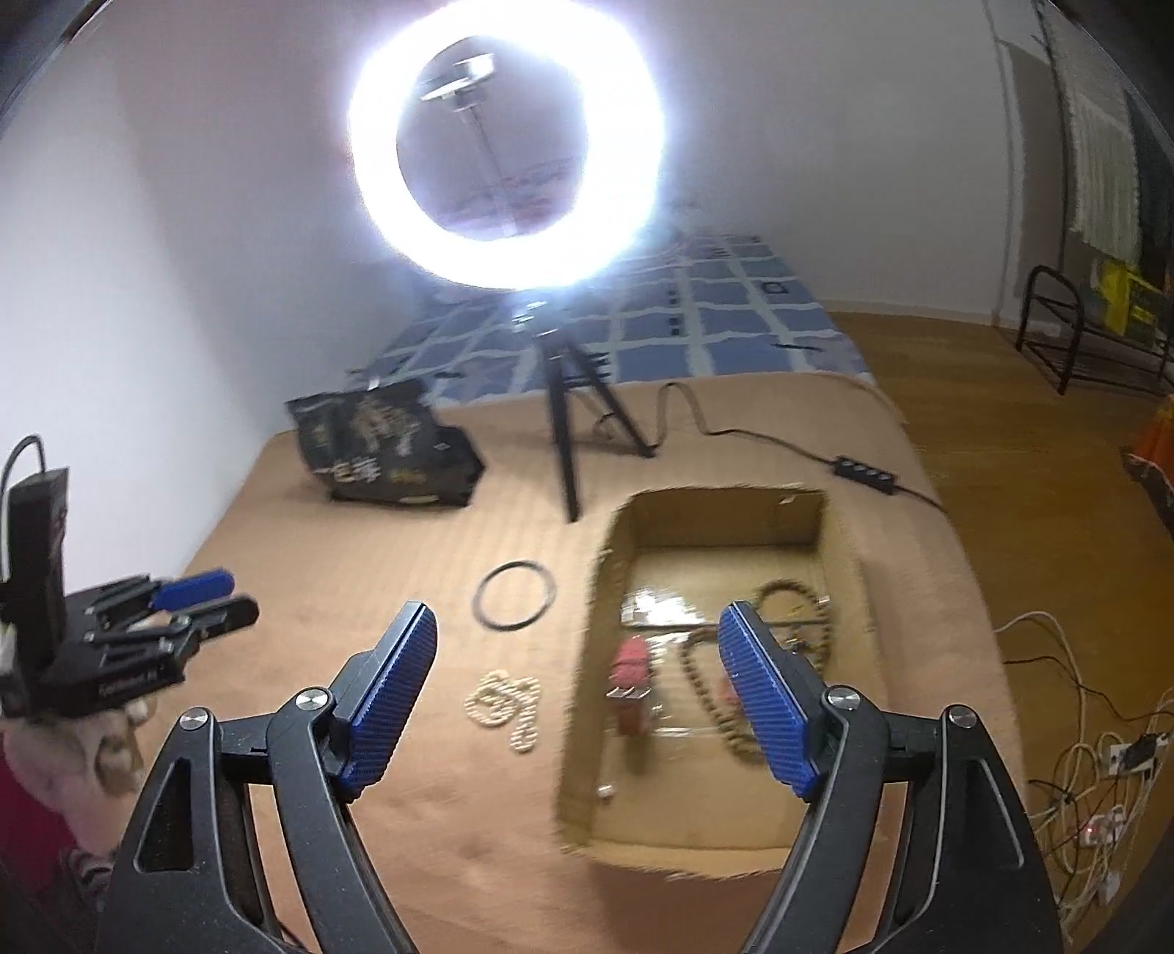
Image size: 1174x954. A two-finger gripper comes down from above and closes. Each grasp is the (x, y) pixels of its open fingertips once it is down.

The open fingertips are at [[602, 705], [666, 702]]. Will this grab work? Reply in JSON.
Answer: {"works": true}

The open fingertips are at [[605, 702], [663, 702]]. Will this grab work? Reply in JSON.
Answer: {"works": true}

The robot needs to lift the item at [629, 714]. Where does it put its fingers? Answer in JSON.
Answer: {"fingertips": [[605, 679], [671, 687]]}

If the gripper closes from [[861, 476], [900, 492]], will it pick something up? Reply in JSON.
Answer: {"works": false, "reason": "finger_hits_object"}

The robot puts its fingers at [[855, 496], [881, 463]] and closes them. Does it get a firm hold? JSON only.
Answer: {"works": true}

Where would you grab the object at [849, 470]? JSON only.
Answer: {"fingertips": [[862, 457], [865, 500]]}

